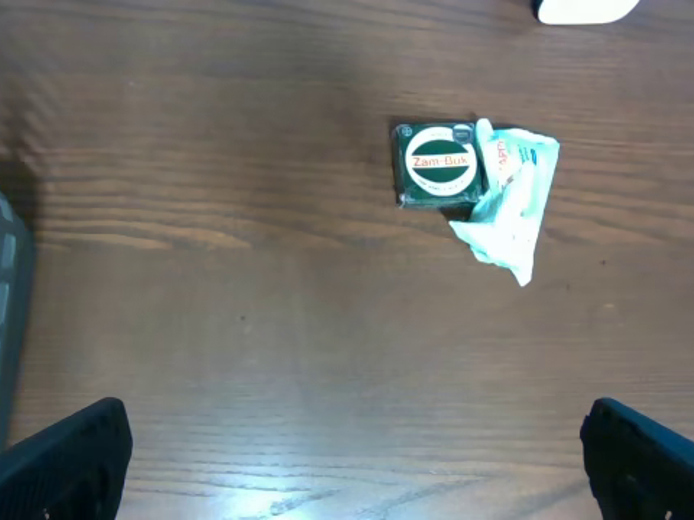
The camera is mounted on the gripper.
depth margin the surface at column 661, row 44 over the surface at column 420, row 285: 5.7 centimetres
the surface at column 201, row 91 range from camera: 38.1 centimetres
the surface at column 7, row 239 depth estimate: 30.8 centimetres
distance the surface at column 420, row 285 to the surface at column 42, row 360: 28.4 centimetres
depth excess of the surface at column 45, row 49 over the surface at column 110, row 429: 28.7 centimetres
